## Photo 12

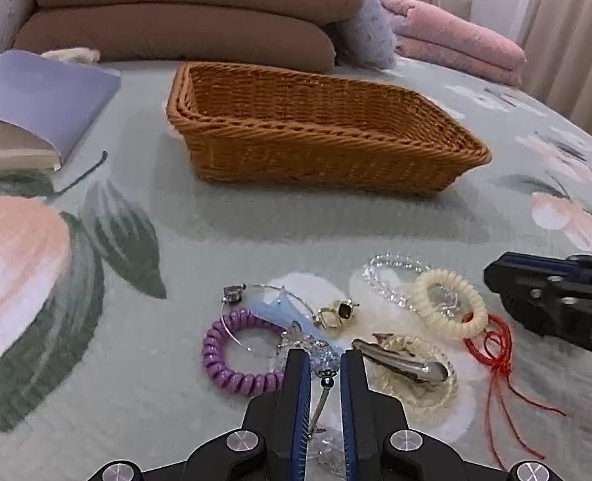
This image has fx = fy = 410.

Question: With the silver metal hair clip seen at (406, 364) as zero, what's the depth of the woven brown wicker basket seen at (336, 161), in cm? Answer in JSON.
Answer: {"result_cm": 12.9}

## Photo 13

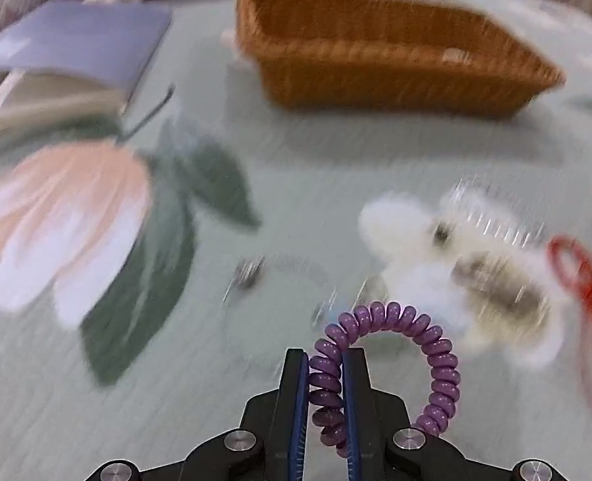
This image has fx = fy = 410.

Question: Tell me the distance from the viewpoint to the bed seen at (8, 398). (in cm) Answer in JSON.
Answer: {"result_cm": 15.1}

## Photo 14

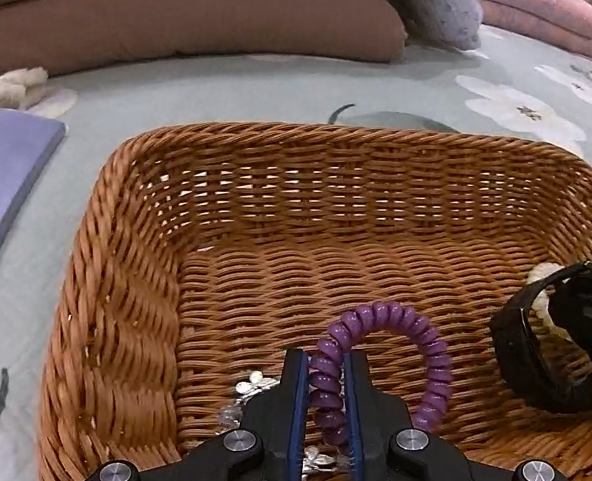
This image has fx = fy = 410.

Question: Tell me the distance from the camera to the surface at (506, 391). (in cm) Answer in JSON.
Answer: {"result_cm": 15.9}

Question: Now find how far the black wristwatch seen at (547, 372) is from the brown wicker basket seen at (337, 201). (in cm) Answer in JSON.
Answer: {"result_cm": 13.7}

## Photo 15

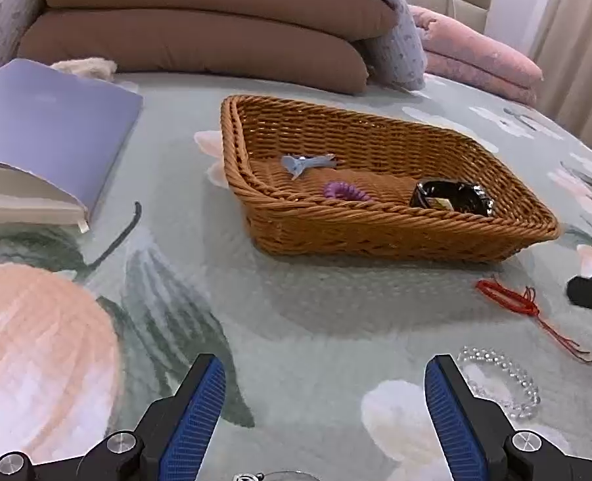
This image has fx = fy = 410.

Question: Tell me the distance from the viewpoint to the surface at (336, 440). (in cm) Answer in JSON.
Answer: {"result_cm": 18.7}

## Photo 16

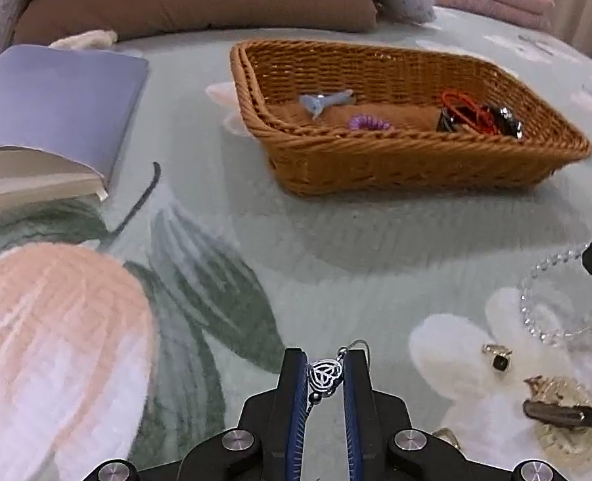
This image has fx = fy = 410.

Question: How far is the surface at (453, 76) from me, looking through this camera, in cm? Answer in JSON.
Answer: {"result_cm": 39.7}

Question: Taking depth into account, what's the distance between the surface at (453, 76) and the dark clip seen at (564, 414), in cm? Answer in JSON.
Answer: {"result_cm": 36.2}

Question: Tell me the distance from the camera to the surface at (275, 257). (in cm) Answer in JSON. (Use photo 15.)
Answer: {"result_cm": 29.4}

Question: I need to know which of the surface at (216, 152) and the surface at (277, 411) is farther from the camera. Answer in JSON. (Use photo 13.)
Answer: {"result": "surface at (216, 152)"}

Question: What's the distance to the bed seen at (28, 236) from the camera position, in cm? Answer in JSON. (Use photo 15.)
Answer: {"result_cm": 25.1}

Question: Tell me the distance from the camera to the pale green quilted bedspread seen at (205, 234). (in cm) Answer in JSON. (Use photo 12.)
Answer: {"result_cm": 27.8}

